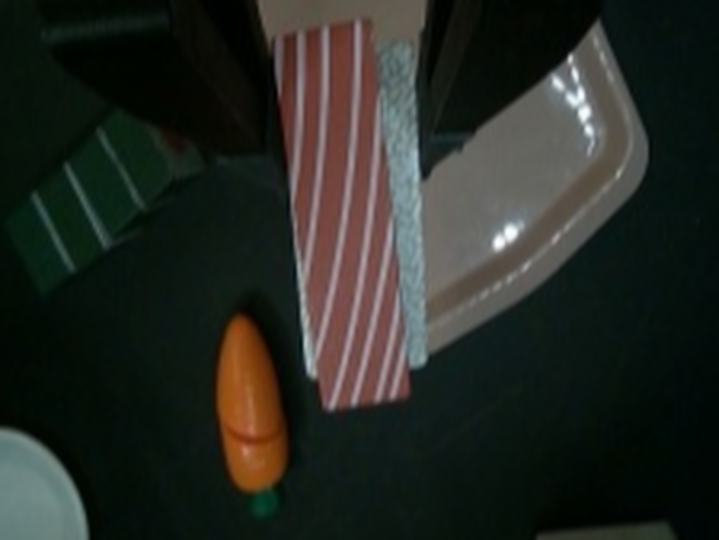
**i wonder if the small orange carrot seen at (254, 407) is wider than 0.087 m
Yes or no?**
No

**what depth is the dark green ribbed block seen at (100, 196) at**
0.254 m

